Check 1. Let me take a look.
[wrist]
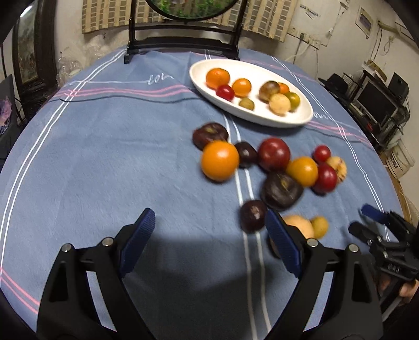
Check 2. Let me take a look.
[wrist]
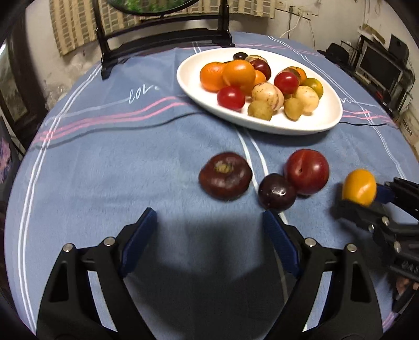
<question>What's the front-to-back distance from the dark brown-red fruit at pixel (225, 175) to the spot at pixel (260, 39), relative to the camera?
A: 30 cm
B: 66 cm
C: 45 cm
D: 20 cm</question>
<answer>A</answer>
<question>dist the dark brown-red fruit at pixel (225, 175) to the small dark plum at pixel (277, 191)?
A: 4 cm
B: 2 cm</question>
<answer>A</answer>
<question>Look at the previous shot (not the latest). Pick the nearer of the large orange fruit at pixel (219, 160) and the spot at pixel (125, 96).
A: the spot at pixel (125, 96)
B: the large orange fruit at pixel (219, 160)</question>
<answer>B</answer>
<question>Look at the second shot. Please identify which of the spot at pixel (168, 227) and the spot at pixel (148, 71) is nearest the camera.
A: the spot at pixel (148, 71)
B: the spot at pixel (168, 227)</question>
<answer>B</answer>
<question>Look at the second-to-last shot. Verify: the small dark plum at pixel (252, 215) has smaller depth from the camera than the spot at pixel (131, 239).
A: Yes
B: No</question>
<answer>B</answer>
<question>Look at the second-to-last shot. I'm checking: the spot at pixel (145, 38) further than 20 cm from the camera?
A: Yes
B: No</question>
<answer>A</answer>
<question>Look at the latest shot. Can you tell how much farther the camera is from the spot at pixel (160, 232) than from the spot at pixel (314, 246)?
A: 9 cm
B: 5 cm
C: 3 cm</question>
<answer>B</answer>
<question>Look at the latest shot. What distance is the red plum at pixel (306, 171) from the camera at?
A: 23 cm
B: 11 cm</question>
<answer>B</answer>
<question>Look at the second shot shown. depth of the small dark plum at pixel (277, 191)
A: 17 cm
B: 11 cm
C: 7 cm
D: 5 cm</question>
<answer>B</answer>
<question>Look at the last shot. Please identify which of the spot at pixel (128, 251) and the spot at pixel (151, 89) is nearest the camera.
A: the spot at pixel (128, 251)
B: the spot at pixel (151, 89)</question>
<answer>A</answer>
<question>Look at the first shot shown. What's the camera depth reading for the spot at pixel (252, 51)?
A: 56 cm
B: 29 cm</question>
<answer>A</answer>
